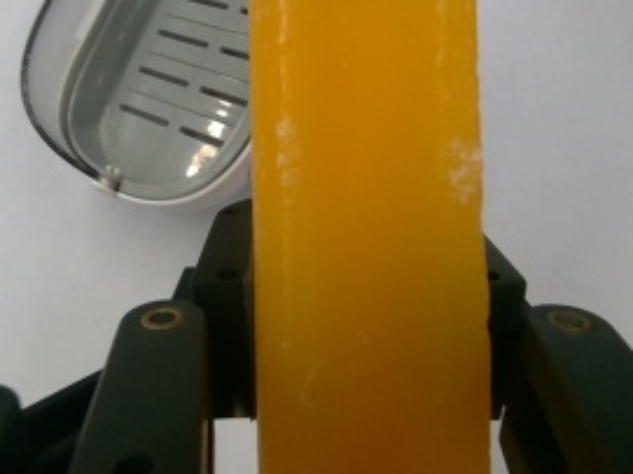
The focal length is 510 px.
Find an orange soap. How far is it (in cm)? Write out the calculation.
Position in the image: (370, 260)
Opposite edges: (254, 256), (481, 252)
Apparent size = sqrt((481 - 254)^2 + (256 - 252)^2) = 227 px
Physical size ≈ 3.3 cm
Distance from the camera = focal length * physical size / apparent size = 510 * 3.3 / 227 = 7.4 cm
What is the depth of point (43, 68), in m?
0.17
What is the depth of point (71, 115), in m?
0.19
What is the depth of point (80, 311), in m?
0.22
